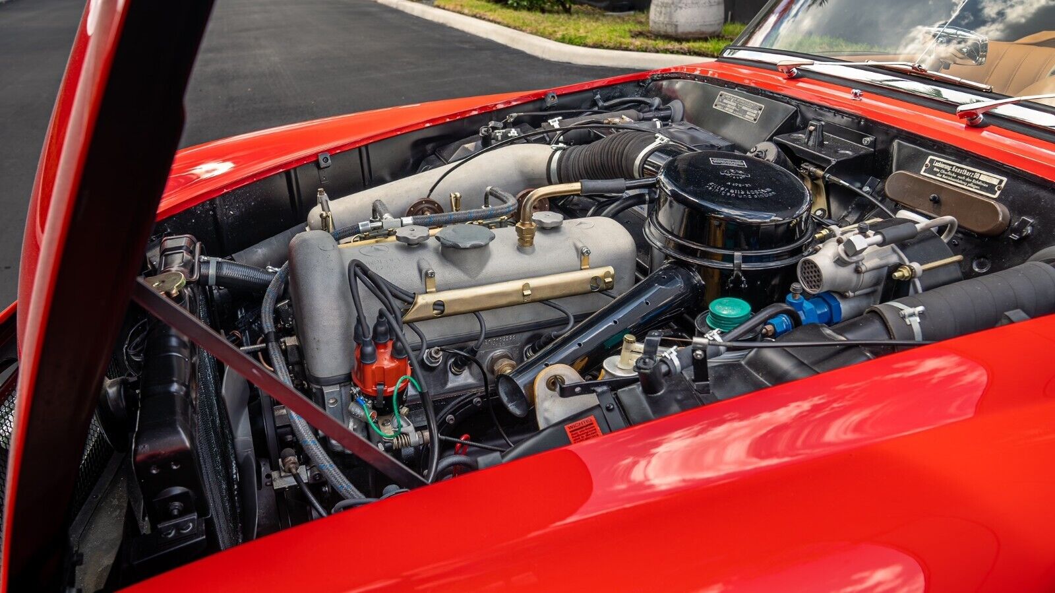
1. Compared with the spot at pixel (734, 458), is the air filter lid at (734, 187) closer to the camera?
no
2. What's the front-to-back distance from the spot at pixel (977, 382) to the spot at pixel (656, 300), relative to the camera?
37 centimetres
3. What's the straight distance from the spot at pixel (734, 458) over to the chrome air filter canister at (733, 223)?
52 centimetres
